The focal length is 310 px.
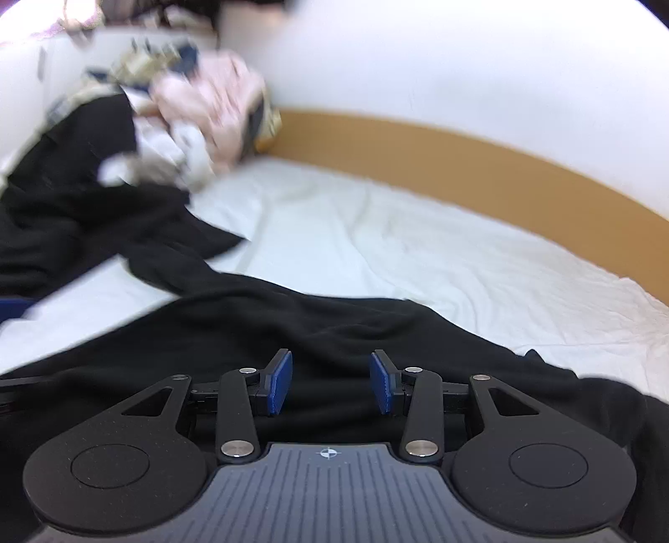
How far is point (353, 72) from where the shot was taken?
798mm

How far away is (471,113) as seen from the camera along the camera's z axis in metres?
0.67

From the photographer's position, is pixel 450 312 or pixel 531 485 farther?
pixel 450 312

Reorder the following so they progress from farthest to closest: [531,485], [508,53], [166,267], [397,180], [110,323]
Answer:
1. [397,180]
2. [508,53]
3. [166,267]
4. [110,323]
5. [531,485]

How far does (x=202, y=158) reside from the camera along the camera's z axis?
702mm

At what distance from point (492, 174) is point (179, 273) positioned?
0.73 metres

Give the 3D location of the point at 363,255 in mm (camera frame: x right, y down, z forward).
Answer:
(41, -42, 469)

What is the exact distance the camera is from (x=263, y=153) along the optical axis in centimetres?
112.7

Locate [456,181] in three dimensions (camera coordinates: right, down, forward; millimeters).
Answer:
(319, -270, 747)

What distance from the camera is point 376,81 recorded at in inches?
30.40

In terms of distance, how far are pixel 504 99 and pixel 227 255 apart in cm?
73.7

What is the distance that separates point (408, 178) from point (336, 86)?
0.39 metres

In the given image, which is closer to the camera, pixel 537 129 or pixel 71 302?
pixel 71 302

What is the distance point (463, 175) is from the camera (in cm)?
73.2

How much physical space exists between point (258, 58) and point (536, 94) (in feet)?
3.28

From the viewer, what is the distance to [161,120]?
57.5 cm

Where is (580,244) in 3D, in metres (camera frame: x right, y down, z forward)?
(0.612, -0.096, 0.595)

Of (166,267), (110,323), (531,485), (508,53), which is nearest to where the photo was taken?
(531,485)

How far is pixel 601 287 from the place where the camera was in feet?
1.58

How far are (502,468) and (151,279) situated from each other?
0.39 metres

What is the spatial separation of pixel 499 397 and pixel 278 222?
511 millimetres

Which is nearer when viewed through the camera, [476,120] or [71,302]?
[71,302]

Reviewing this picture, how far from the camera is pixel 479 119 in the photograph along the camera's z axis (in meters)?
0.66
